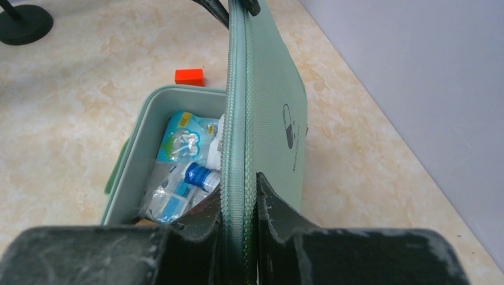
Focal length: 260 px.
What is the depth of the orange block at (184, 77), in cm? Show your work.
Actual size ≈ 5.1 cm
Edge pixels: (175, 77), (203, 77)
Size in pixels = 203 − 175 = 28 px
Distance = focal length × actual size ÷ size in pixels = 260 × 5.1 ÷ 28 = 47.4 cm
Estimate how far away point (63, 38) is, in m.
0.54
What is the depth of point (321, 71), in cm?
51.5
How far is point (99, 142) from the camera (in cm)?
43.1
